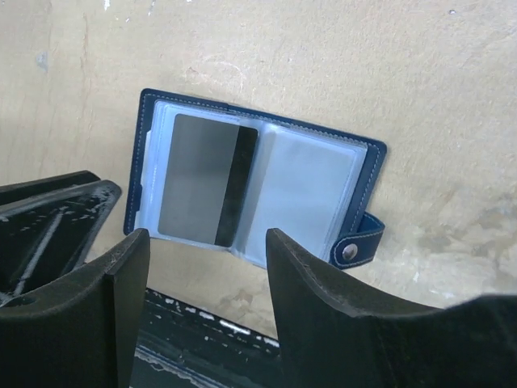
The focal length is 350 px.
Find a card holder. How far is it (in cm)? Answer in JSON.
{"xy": [243, 171], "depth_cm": 23.1}
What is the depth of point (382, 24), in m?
0.188
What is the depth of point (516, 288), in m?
0.189
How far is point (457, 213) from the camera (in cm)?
19.3
